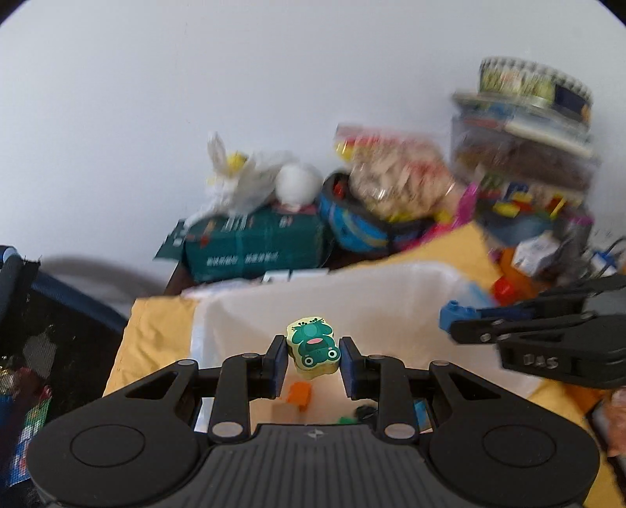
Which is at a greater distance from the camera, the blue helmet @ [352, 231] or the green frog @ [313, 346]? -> blue helmet
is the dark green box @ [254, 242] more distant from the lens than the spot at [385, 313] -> Yes.
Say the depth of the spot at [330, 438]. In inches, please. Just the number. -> 2.3
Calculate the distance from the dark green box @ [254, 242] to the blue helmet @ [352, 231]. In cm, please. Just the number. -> 17.2
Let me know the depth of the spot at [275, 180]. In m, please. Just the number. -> 0.528
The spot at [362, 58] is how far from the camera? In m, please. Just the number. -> 0.470
